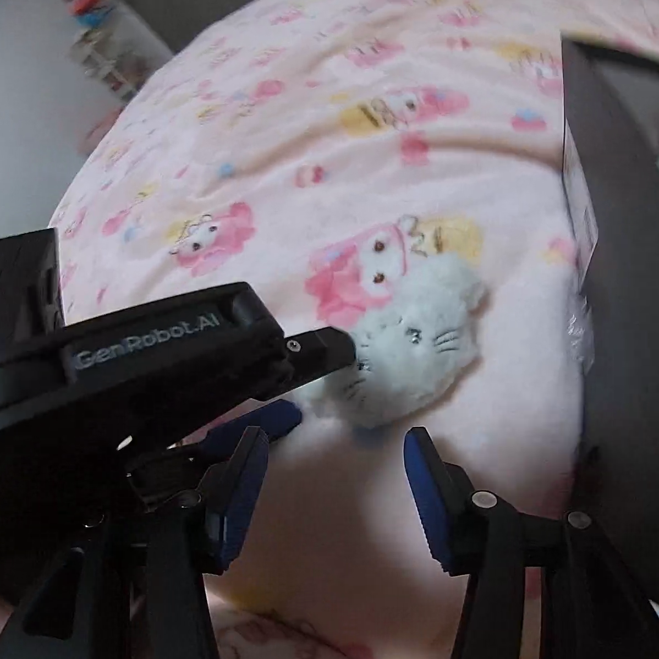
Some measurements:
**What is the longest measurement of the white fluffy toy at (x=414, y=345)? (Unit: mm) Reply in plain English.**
around 89 millimeters

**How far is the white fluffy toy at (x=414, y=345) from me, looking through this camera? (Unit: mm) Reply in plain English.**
That's 136 millimeters.

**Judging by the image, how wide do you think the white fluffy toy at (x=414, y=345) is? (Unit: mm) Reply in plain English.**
Maybe 48 millimeters.

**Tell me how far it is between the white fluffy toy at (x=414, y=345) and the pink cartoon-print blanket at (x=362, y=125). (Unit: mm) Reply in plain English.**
It's about 212 millimeters.

